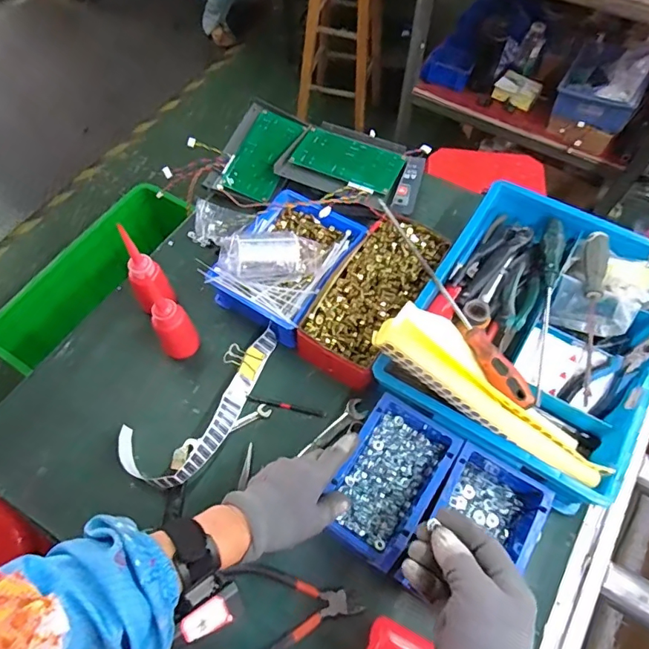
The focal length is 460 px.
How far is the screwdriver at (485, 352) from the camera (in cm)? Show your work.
Opposite edges: (387, 205), (510, 400)
True size parallel to the image plane: about 28.5 cm
Size in the image = sqrt((510 - 387)^2 + (400 - 205)^2) = 231 px
Distance = focal length * true size / size in the image = 460 * 28.5 / 231 = 56.8 cm
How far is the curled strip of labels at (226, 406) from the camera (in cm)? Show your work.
Opposite edges: (117, 453), (277, 345)
True size parallel to the image plane: about 24.7 cm
Size in the image = sqrt((277 - 117)^2 + (453 - 345)^2) = 193 px
Distance = focal length * true size / size in the image = 460 * 24.7 / 193 = 58.9 cm
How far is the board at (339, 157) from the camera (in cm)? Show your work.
Opposite edges: (299, 142), (397, 179)
True size parallel to the image plane: about 16.8 cm
Size in the image = sqrt((397 - 299)^2 + (179 - 142)^2) = 105 px
Distance = focal length * true size / size in the image = 460 * 16.8 / 105 = 73.6 cm
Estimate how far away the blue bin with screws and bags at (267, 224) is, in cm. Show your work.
Opposite edges: (316, 203), (244, 317)
True size parallel to the image plane: about 18.9 cm
Size in the image = sqrt((316 - 244)^2 + (317 - 203)^2) = 135 px
Distance = focal length * true size / size in the image = 460 * 18.9 / 135 = 64.4 cm
